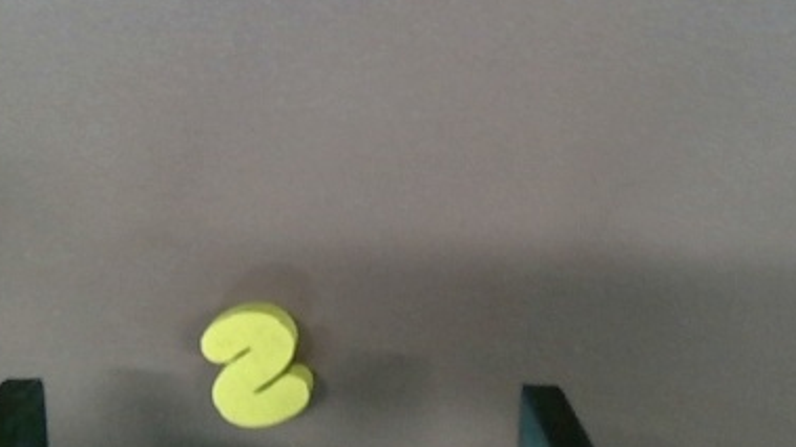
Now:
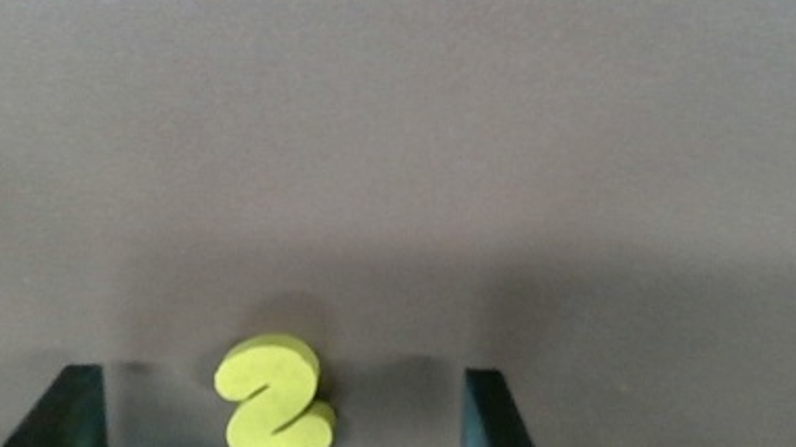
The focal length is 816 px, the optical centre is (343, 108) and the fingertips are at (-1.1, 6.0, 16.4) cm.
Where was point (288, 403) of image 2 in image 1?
[268, 364]
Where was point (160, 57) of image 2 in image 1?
[148, 49]
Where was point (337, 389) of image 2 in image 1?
[314, 353]
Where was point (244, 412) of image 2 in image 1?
[228, 373]
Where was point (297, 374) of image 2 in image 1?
[276, 338]
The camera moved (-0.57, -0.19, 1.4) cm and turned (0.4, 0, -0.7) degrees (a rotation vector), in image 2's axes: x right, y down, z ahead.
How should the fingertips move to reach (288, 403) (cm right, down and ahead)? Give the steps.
Same point in image 1: (268, 364)
Lens distortion: small
With the camera's turn undone = (268, 364) rotated by (-0.4, 0, 0.7) degrees = (265, 369)
Shift in y = 369 - 403 = -34 px
Pixels from centre = 369 - 108 = 261 px
Depth = (focal length * move down - pixels from centre * move ahead) / shift = (816 * (-0.19) - 261 * 1.4) / (-34) = (-155.04 - 365.4) / (-34) = -520.44 / (-34) = 15.3 cm
Right of the camera = (x - centre x) * depth / focal length = (288 - 343) * 15.3 / 816 = -1.0 cm
Down from the camera = (y - centre y) * depth / focal length = (403 - 108) * 15.3 / 816 = 5.5 cm
Offset = (right, down, depth) - fingertips = (-1.0, 5.5, 15.3) - (-1.1, 6.0, 16.4) = (0.1, -0.5, -1.1) cm
Between the fingers? yes
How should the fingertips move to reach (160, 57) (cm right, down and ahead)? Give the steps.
Same point in image 1: (148, 49)
Lens distortion: small, but the point shifts too little to triangulate reliably
Estimated depth: about 16.0 cm
Right of the camera = (x - centre x) * depth / focal length = (160 - 343) * 16.0 / 816 = -3.6 cm
Down from the camera = (y - centre y) * depth / focal length = (57 - 108) * 16.0 / 816 = -1.0 cm
Offset = (right, down, depth) - fingertips = (-3.6, -1.0, 16.0) - (-1.1, 6.0, 16.4) = (-2.5, -7.0, -0.4) cm
Between the fingers? no
